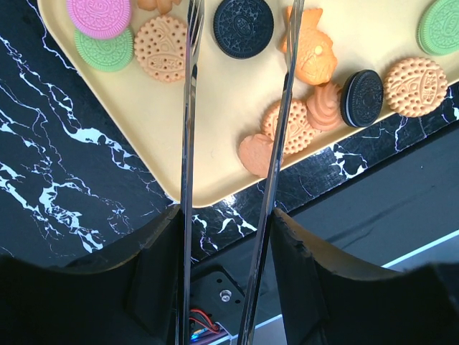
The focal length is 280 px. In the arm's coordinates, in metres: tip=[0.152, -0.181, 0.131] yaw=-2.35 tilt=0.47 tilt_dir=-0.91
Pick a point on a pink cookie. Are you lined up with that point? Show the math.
Pink cookie: at (101, 19)
Where the gripper would land: (220, 145)
Gap right in the picture ≈ -0.086 m
Gap up in the picture ≈ 0.100 m
Picture right, in the arm's axes = (cos(yaw), sin(yaw)) = (cos(-2.35), sin(-2.35)) = (-0.703, -0.711)
Picture up, in the arm's axes = (-sin(yaw), cos(yaw)) = (0.711, -0.703)
Move = gap right × picture right + gap up × picture up = -0.086 × (-0.703, -0.711) + 0.100 × (0.711, -0.703) = (0.132, -0.009) m
Goal = tip + move = (0.152, -0.181) + (0.132, -0.009) = (0.284, -0.190) m
Distance to move = √(0.132² + (-0.009)²) = 0.132 m
Lined up (within 0.02 m)? 0.132 ≥ 0.02, so no
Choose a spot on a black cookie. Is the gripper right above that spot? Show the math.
Black cookie: at (242, 21)
Where the gripper would land: (220, 145)
Gap right in the picture ≈ 0.017 m
Gap up in the picture ≈ 0.100 m
Picture right, in the arm's axes = (cos(yaw), sin(yaw)) = (cos(-2.35), sin(-2.35)) = (-0.703, -0.711)
Picture up, in the arm's axes = (-sin(yaw), cos(yaw)) = (0.711, -0.703)
Move = gap right × picture right + gap up × picture up = 0.017 × (-0.703, -0.711) + 0.100 × (0.711, -0.703) = (0.059, -0.082) m
Goal = tip + move = (0.152, -0.181) + (0.059, -0.082) = (0.211, -0.263) m
Distance to move = √(0.059² + (-0.082)²) = 0.101 m
Lined up (within 0.02 m)? 0.101 ≥ 0.02, so no
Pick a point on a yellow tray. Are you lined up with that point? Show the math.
Yellow tray: at (371, 32)
Where the gripper would land: (220, 145)
Gap right in the picture ≈ 0.124 m
Gap up in the picture ≈ 0.095 m
Picture right, in the arm's axes = (cos(yaw), sin(yaw)) = (cos(-2.35), sin(-2.35)) = (-0.703, -0.711)
Picture up, in the arm's axes = (-sin(yaw), cos(yaw)) = (0.711, -0.703)
Move = gap right × picture right + gap up × picture up = 0.124 × (-0.703, -0.711) + 0.095 × (0.711, -0.703) = (-0.020, -0.155) m
Goal = tip + move = (0.152, -0.181) + (-0.020, -0.155) = (0.132, -0.336) m
Distance to move = √((-0.020)² + (-0.155)²) = 0.156 m
Lined up (within 0.02 m)? 0.156 ≥ 0.02, so no
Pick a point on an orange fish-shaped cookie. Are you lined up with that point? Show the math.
Orange fish-shaped cookie: at (316, 60)
Where the gripper would land: (220, 145)
Gap right in the picture ≈ 0.075 m
Gap up in the picture ≈ 0.074 m
Picture right, in the arm's axes = (cos(yaw), sin(yaw)) = (cos(-2.35), sin(-2.35)) = (-0.703, -0.711)
Picture up, in the arm's axes = (-sin(yaw), cos(yaw)) = (0.711, -0.703)
Move = gap right × picture right + gap up × picture up = 0.075 × (-0.703, -0.711) + 0.074 × (0.711, -0.703) = (0.000, -0.105) m
Goal = tip + move = (0.152, -0.181) + (0.000, -0.105) = (0.152, -0.286) m
Distance to move = √(0.000² + (-0.105)²) = 0.105 m
Lined up (within 0.02 m)? 0.105 ≥ 0.02, so no
